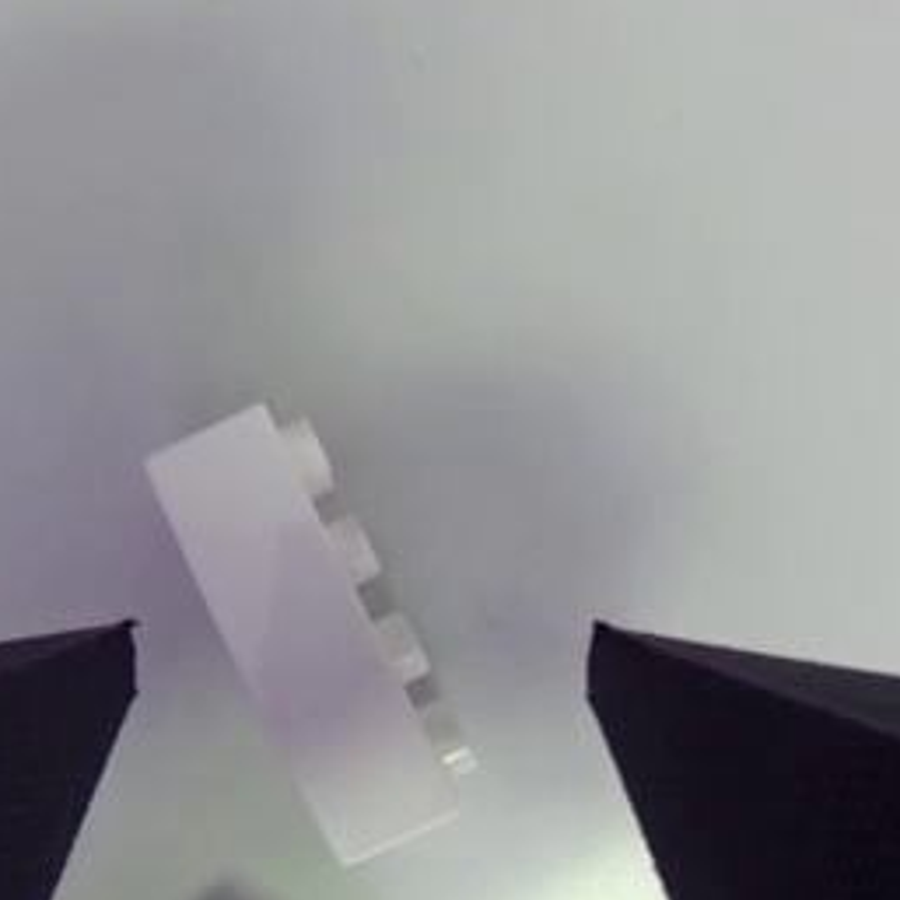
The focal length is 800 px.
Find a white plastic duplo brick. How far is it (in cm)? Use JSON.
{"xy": [281, 565], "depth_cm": 10.6}
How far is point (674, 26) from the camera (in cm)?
16.0
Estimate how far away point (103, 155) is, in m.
0.151
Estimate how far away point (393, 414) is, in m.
0.141
